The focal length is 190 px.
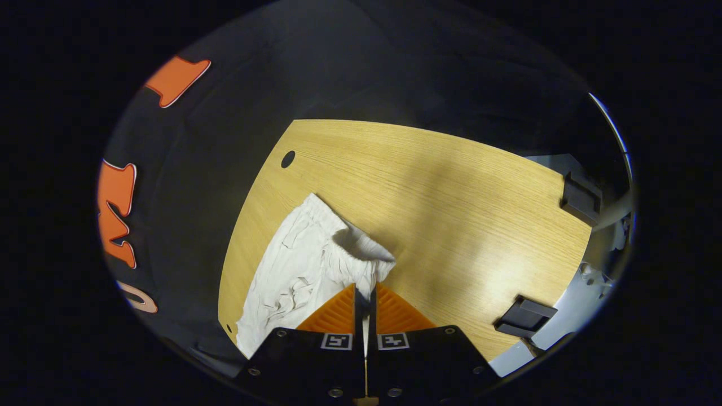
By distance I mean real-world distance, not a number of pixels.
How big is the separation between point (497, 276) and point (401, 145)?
262mm

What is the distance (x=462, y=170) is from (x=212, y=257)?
718mm

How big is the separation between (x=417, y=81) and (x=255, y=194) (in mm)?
691

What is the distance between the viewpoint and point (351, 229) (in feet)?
0.822

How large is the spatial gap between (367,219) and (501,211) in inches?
7.34

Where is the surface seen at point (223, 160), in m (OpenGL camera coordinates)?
(-0.397, 0.152, -0.390)

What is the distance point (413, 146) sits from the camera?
0.268 metres

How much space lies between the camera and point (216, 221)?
1.397ft

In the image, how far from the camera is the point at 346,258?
16.0 centimetres

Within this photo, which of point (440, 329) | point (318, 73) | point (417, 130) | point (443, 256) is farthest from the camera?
point (318, 73)

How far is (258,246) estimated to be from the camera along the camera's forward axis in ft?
1.247

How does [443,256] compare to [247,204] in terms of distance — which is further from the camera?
[247,204]

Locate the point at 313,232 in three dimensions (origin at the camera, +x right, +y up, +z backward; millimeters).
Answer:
(-83, -47, -298)

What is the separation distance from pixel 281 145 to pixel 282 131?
7.5 cm

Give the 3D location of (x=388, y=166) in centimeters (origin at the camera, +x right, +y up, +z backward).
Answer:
(4.2, 7.4, -27.9)

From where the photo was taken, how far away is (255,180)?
511 mm

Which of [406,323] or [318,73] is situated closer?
[406,323]

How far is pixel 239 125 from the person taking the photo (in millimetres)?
383

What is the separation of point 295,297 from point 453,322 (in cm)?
25.6

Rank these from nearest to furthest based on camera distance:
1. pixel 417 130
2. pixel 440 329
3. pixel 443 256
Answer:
pixel 440 329 → pixel 443 256 → pixel 417 130

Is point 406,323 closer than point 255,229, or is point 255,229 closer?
point 406,323

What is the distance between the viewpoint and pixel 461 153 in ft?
0.735

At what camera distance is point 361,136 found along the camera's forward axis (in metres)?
0.335
